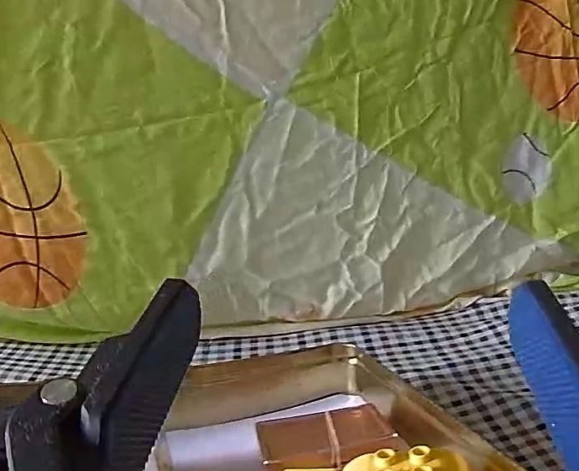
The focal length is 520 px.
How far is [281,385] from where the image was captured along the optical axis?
13.25 inches

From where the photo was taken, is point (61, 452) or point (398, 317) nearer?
point (61, 452)

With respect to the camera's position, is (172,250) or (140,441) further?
(172,250)

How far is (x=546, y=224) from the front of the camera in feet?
1.616

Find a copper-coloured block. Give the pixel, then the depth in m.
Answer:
(326, 438), 0.279 m

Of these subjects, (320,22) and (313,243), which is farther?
(313,243)

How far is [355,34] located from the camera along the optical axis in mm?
420

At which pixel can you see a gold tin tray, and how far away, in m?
(451, 429), 0.244 m

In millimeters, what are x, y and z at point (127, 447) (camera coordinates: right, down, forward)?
(-29, 38, 82)

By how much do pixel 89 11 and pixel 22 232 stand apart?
188 mm

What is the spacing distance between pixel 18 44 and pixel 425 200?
38.2 centimetres

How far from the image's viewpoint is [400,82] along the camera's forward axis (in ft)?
1.433

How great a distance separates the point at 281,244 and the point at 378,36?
0.200 meters

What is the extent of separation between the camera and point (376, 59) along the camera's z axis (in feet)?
1.403

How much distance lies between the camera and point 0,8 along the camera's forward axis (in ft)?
1.156

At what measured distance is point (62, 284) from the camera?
0.410 metres

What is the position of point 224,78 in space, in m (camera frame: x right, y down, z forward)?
(-0.054, -0.125, 0.406)

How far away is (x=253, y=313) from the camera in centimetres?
45.9

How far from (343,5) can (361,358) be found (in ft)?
0.950
